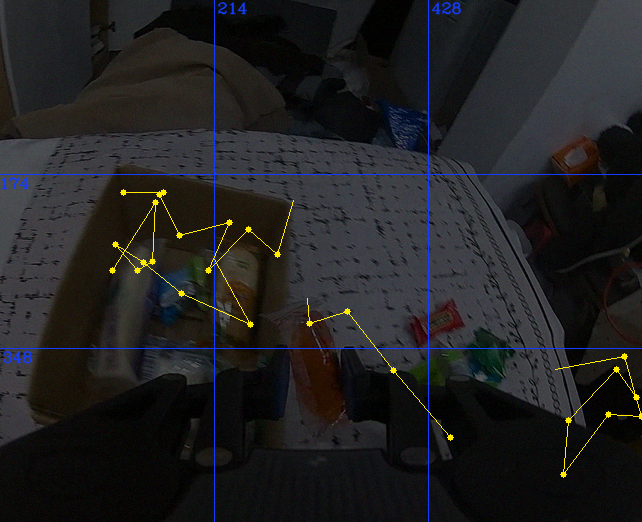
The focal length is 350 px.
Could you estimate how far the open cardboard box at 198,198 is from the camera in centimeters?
27.6 cm.
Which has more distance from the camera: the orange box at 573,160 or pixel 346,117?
Pixel 346,117.
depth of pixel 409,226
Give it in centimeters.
44.3 cm.
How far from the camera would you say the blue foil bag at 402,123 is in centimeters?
109.5 cm.
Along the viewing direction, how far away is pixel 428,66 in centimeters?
120.6 cm.
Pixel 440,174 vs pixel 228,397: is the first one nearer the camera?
No.
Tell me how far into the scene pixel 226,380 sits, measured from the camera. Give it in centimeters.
8.9 cm.
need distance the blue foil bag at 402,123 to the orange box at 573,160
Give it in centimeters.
57.9 cm.
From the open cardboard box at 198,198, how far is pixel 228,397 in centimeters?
22.8 cm.
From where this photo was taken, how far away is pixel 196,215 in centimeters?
29.1 cm.
